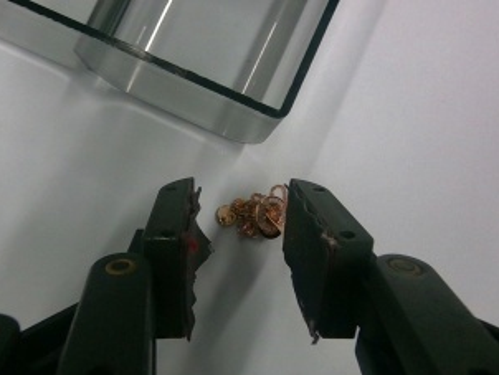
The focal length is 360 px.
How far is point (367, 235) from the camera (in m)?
0.073
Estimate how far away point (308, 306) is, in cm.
8.1
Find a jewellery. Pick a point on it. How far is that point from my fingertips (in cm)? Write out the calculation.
Where the fingertips would meet: pixel (238, 222), depth ≈ 11.4 cm
Jewellery: pixel (255, 213), depth ≈ 12.4 cm
Ahead = object depth − fingertip depth = 12.4 − 11.4 = 1.0 cm
Right of the fingertips ≈ 0.7 cm
Down from the fingertips ≈ -0.2 cm
Distance = √(ahead² + right² + down²) = √(1.0² + 0.7² + (-0.2)²) = 1.2 cm
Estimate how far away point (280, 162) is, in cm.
12.8
